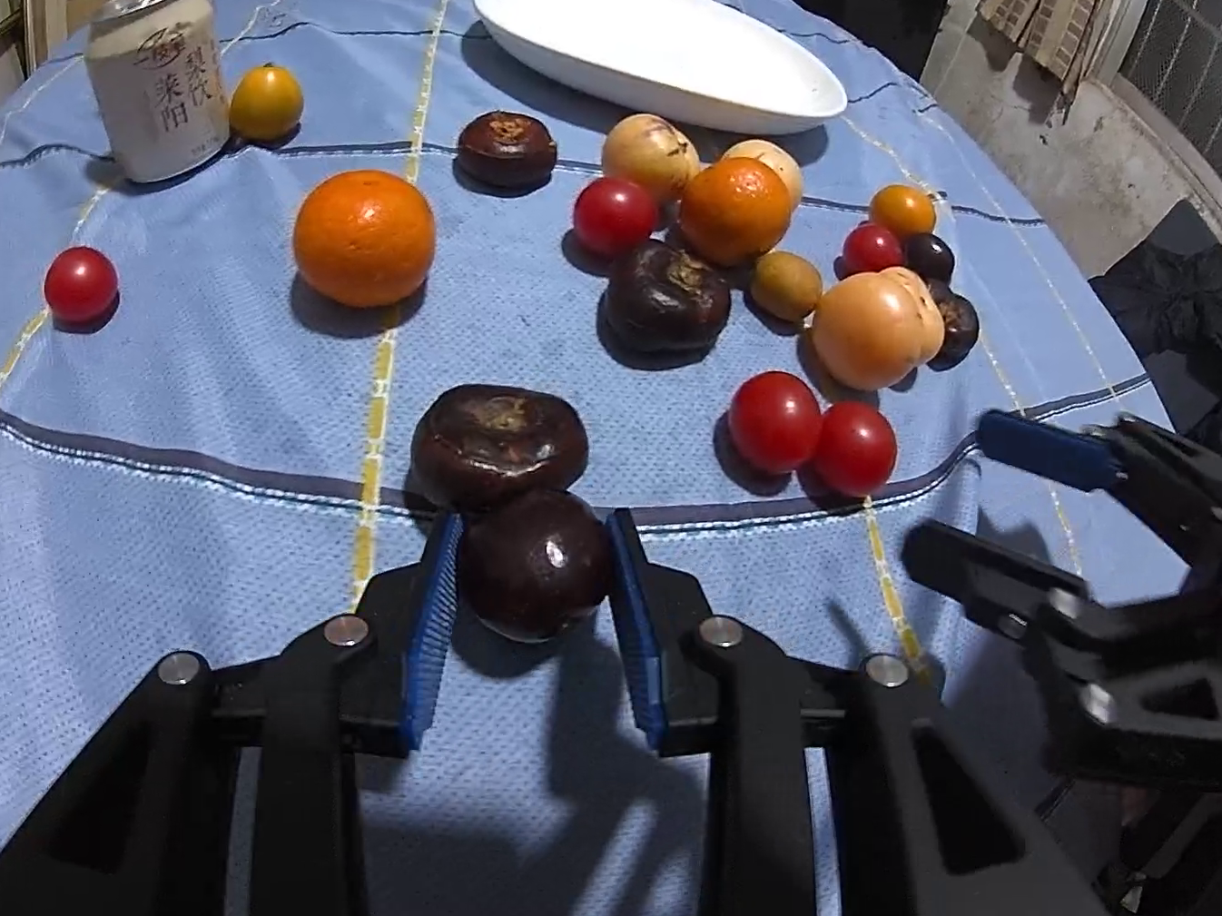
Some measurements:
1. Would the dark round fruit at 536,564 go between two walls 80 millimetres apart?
yes
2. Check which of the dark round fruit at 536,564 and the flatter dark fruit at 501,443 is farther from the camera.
the flatter dark fruit
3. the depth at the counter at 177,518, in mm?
131 millimetres
